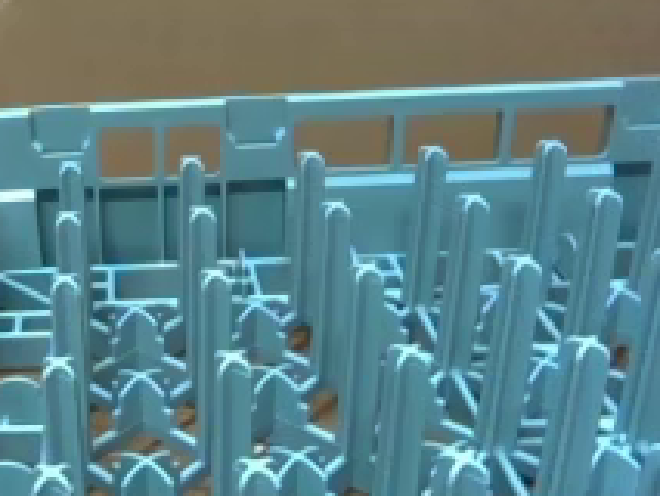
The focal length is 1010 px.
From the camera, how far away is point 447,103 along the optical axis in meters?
0.504

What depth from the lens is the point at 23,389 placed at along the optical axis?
409 millimetres

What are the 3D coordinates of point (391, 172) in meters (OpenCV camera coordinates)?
(0.027, -0.037, 0.511)

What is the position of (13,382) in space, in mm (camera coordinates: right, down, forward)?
(-131, 57, 408)

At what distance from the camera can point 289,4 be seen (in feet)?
1.889

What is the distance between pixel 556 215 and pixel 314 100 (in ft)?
0.387

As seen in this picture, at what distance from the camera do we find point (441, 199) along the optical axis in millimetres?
486

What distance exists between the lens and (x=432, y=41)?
0.591 m

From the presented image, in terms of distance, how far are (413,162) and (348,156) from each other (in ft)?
0.105

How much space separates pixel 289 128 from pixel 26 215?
0.135 m

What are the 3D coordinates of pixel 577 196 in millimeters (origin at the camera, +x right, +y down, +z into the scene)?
(111, -24, 515)

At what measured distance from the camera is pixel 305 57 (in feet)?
1.934

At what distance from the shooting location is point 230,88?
0.595 metres

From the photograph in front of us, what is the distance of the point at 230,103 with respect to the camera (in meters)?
0.483

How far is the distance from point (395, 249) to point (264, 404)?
140 mm

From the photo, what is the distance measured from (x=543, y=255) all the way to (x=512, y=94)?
77 millimetres

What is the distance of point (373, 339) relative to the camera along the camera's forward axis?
0.393m
